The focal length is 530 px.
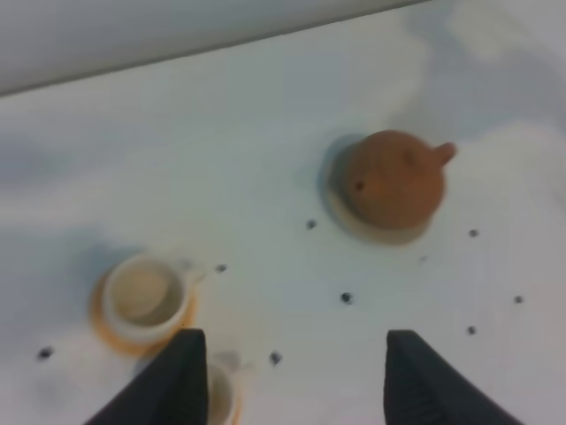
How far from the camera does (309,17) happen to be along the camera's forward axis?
566 mm

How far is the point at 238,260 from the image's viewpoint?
0.40 meters

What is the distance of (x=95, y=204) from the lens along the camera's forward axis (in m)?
0.38

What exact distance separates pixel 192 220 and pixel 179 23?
7.63 inches

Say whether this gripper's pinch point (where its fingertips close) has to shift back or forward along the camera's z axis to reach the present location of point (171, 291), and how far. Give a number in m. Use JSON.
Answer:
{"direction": "forward", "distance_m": 0.227}

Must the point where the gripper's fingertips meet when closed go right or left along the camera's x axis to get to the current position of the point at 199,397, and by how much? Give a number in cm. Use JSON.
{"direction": "left", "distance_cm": 2.2}

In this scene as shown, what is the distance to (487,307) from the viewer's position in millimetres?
452

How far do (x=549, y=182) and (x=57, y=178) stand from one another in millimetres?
445

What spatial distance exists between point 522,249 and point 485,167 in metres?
0.09

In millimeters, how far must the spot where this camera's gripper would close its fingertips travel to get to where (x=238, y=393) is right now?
251

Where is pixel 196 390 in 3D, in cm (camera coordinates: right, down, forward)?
(-1.8, 3.5, 10.9)

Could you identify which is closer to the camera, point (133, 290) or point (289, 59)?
point (133, 290)

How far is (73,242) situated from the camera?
1.210 ft

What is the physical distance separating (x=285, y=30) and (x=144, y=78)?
0.605 ft

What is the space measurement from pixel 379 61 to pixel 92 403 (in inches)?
15.53

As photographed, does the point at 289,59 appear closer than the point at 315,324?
No

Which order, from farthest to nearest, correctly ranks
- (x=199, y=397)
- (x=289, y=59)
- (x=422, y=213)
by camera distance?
1. (x=289, y=59)
2. (x=422, y=213)
3. (x=199, y=397)

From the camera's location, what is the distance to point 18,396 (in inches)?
12.68

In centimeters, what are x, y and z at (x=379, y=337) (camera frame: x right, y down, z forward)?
(6.9, 9.2, 40.6)

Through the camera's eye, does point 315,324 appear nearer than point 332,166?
Yes

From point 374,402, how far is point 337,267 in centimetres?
10.1

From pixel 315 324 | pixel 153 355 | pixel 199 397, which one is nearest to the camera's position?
pixel 199 397

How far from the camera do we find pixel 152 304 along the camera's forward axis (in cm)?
35.8

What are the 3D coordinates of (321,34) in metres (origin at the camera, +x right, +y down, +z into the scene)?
(0.033, -0.177, 0.527)

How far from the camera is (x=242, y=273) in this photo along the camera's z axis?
0.39 m

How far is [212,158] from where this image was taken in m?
0.43

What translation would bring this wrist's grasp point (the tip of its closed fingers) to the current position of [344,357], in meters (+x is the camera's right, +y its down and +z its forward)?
(0.038, 0.072, 0.267)
